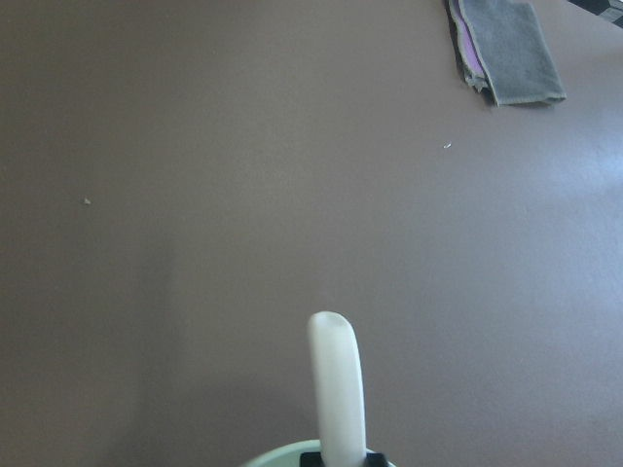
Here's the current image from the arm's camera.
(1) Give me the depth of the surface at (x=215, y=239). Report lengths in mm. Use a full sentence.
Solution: The depth of the surface at (x=215, y=239) is 267 millimetres.
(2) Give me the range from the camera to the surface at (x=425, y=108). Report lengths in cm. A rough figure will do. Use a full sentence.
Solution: From the lens, the surface at (x=425, y=108) is about 39 centimetres away.
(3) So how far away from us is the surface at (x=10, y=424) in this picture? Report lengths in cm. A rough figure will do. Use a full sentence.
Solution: The depth of the surface at (x=10, y=424) is 20 centimetres.
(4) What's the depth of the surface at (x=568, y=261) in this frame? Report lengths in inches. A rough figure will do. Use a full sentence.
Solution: The surface at (x=568, y=261) is at a depth of 16 inches.
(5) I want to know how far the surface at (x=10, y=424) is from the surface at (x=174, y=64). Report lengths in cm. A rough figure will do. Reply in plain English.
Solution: Straight-line distance, the surface at (x=10, y=424) to the surface at (x=174, y=64): 22 centimetres.
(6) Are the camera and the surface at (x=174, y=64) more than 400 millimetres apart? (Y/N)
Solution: N.
